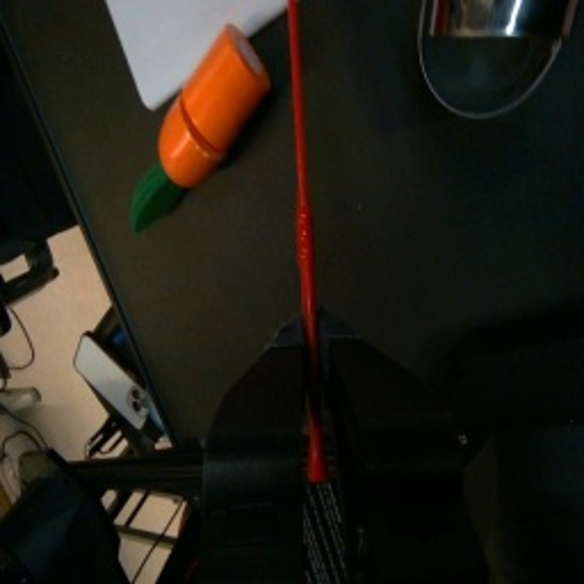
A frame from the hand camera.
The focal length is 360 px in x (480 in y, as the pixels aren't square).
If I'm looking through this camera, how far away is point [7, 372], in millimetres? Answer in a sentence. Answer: Measured from the camera, point [7, 372] is 2009 millimetres away.
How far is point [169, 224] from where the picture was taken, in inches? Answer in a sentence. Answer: Relative to the camera, point [169, 224] sits at a depth of 10.8 inches.
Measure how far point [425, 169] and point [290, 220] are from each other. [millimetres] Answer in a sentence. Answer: A straight line from point [425, 169] to point [290, 220] would be 86 millimetres long.
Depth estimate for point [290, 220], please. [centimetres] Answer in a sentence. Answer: Point [290, 220] sits 23.7 centimetres from the camera.
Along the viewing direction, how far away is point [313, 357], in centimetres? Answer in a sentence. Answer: Seen from the camera, point [313, 357] lies at a depth of 11.7 centimetres.
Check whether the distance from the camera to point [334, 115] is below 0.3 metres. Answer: Yes
